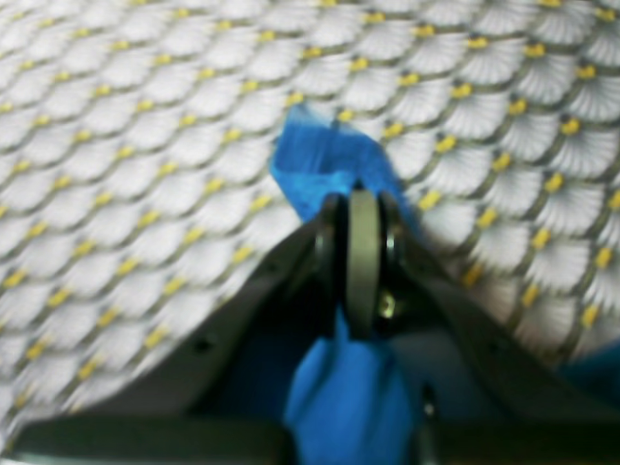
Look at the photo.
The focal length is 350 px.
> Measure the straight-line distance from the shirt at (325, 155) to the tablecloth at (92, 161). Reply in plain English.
The tablecloth at (92, 161) lies at a distance from the shirt at (325, 155) of about 12.4 cm.
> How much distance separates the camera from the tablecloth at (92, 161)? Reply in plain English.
Measured from the camera, the tablecloth at (92, 161) is 19.5 cm away.
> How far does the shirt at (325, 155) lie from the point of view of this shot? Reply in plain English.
The range from the camera to the shirt at (325, 155) is 16.0 cm.
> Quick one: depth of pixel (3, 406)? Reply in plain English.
The distance between the lens and pixel (3, 406) is 19.0 cm.
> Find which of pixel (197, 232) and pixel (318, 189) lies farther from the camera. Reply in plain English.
Comparing how far pixel (197, 232) and pixel (318, 189) are from the camera, the farther is pixel (197, 232).
